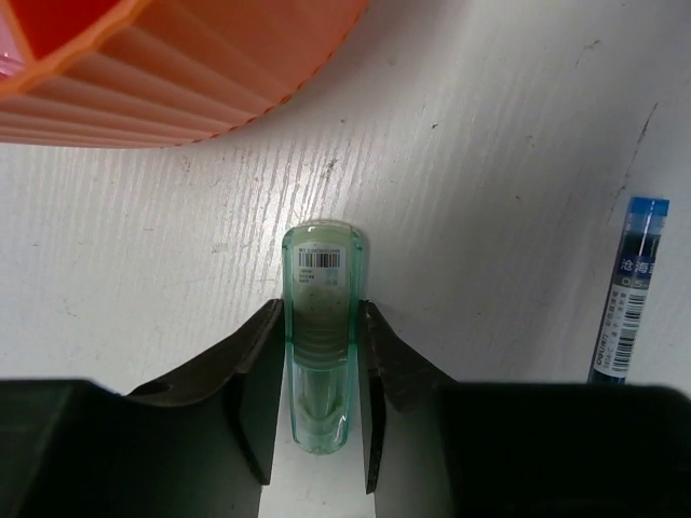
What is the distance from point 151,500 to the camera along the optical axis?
1.99 inches

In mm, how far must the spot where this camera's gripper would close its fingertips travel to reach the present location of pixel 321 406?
34

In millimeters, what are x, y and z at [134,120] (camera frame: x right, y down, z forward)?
(-38, -27, 79)

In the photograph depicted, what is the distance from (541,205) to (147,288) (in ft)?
0.47

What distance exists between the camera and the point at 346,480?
16.6cm

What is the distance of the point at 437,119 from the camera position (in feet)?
0.44

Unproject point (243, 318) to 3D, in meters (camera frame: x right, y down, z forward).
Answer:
(-0.035, 0.021, 0.158)

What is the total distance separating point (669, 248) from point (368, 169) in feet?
0.33

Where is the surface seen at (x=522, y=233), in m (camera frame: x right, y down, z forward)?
(0.061, -0.010, 0.139)

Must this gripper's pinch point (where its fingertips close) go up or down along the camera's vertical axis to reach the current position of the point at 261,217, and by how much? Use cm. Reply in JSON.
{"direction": "up", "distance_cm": 3.3}

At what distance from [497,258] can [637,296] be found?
0.143 ft

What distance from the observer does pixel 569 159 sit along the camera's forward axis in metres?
0.13

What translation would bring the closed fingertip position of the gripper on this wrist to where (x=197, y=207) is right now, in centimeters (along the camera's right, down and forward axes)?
(-4.5, -3.7, 0.2)

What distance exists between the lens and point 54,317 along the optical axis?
169mm

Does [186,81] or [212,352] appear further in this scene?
[212,352]

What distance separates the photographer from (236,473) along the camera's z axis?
78 millimetres

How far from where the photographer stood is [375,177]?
0.14m

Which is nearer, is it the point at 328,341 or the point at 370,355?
the point at 370,355

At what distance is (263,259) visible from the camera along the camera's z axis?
0.15 meters

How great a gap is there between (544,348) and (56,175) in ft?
0.61

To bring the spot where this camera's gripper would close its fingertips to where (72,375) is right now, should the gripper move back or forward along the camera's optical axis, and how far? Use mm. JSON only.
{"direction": "forward", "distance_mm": 24}

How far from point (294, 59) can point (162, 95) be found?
0.04 metres

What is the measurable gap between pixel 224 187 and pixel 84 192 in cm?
5.4

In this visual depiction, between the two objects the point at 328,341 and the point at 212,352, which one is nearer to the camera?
the point at 212,352

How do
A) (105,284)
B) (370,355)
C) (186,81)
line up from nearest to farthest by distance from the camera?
1. (186,81)
2. (370,355)
3. (105,284)

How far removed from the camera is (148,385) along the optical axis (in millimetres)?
76

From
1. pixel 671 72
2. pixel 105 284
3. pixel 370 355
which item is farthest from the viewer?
pixel 105 284
